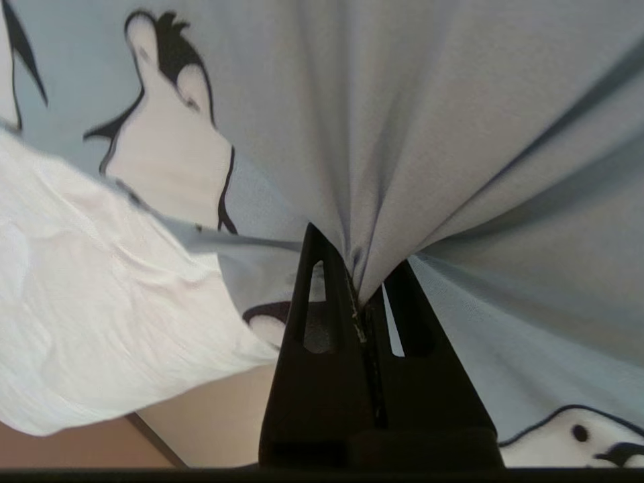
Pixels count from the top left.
Question: Work out how far the spot at x=109, y=400 is from the camera's viewpoint. Give it in mm. Answer in a sentence.
Answer: In this image, the depth of the spot at x=109, y=400 is roughly 764mm.

Question: Which of these is closer to the viewer: the spot at x=47, y=195 or the spot at x=54, y=376? Answer in a sentence.
Answer: Between the spot at x=47, y=195 and the spot at x=54, y=376, the one closer to the camera is the spot at x=47, y=195.

Question: Compare the depth of the spot at x=16, y=270 and the spot at x=56, y=214. Which is farther? Answer in a sentence.
Answer: Of the pair the spot at x=16, y=270 and the spot at x=56, y=214, the one farther out is the spot at x=16, y=270.

